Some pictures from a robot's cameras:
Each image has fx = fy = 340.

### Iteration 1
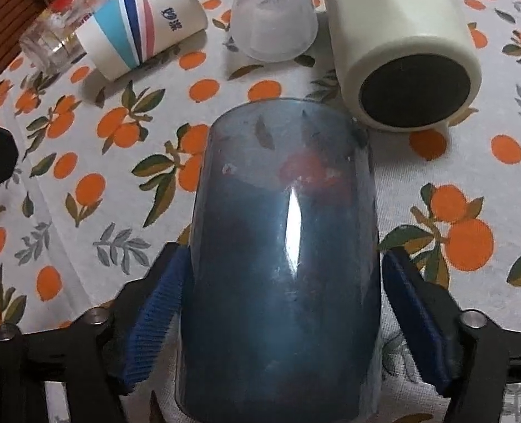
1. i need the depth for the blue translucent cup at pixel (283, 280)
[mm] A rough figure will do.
Depth: 84 mm.
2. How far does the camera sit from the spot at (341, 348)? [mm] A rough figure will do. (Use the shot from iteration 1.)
Roughly 80 mm from the viewpoint.
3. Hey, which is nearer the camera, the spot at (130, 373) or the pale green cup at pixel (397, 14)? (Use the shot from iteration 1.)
The spot at (130, 373) is nearer.

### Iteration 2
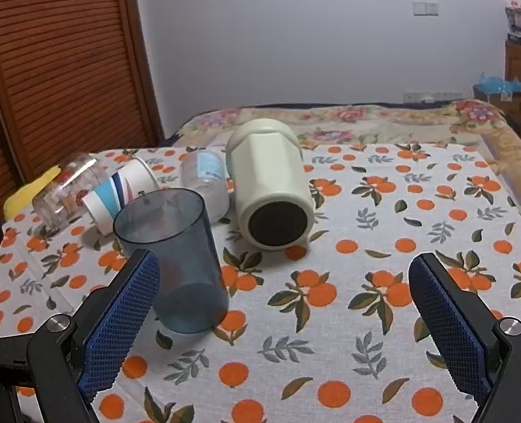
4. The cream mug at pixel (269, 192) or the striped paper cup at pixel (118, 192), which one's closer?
Should be the cream mug.
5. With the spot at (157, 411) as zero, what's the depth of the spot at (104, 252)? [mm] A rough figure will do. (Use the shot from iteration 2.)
The spot at (104, 252) is farther by 156 mm.
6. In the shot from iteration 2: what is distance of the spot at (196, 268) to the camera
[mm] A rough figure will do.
I'd estimate 228 mm.
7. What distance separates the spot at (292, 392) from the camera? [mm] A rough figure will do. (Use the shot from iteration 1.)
It's about 74 mm away.
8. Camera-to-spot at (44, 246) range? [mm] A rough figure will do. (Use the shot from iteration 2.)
Roughly 372 mm.
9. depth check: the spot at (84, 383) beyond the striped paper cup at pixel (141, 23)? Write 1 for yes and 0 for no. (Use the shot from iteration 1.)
0
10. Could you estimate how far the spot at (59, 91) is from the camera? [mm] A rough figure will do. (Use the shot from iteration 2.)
It's roughly 932 mm from the lens.
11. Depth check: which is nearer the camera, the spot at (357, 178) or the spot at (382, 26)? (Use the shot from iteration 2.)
That's the spot at (357, 178).
